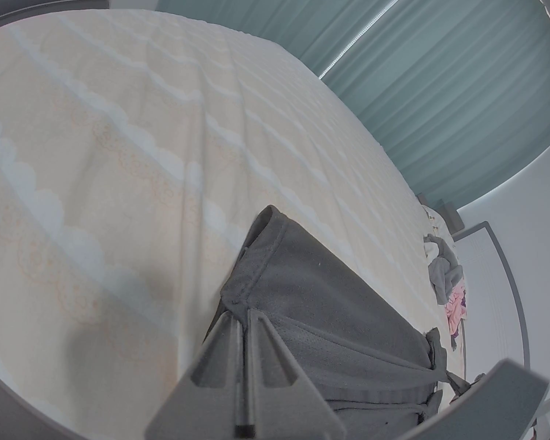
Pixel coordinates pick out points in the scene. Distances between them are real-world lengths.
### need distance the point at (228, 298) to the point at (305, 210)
That's roughly 12.3 centimeters.

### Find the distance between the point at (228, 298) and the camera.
Close to 10.0 centimeters.

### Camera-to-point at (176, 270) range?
The depth is 9.1 centimeters.

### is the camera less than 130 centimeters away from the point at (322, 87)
Yes.

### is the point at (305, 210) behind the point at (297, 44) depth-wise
No.

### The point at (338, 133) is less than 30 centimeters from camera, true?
No.

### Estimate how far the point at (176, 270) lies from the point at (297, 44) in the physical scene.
I get 167.1 centimeters.

